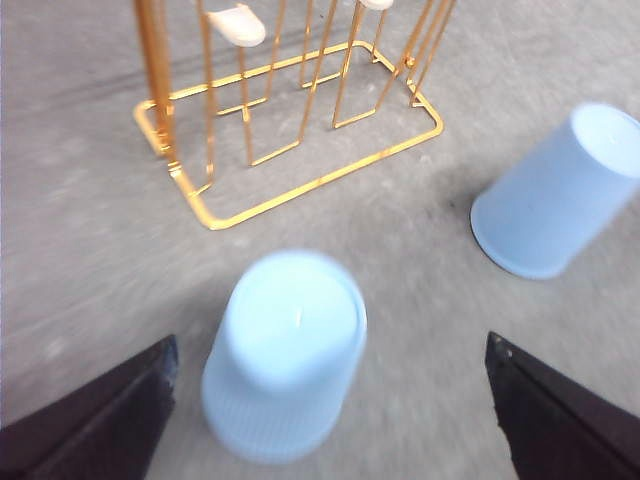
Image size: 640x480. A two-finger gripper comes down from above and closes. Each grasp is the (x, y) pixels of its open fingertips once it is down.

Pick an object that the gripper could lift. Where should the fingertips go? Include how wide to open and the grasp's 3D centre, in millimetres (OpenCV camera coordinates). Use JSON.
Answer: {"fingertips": [[199, 327], [368, 388]], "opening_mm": 79, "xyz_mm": [-21, 52, 200]}

